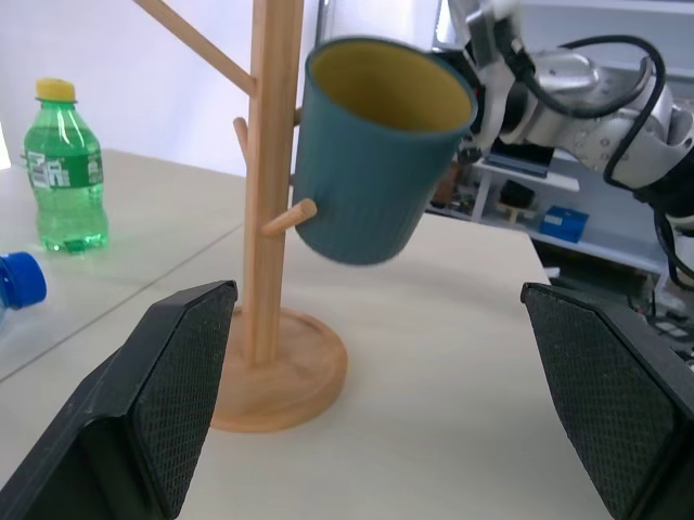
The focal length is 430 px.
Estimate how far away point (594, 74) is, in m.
0.309
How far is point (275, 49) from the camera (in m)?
0.212
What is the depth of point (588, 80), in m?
0.307
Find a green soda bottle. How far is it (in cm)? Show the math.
Position in the image: (64, 169)
Edge pixels: (47, 78), (81, 251)
Size in the image = sqrt((81 - 47)^2 + (251 - 78)^2) = 176 px
True size: about 16.7 cm
Distance from the camera = focal length * true size / size in the image = 430 * 16.7 / 176 = 40.8 cm
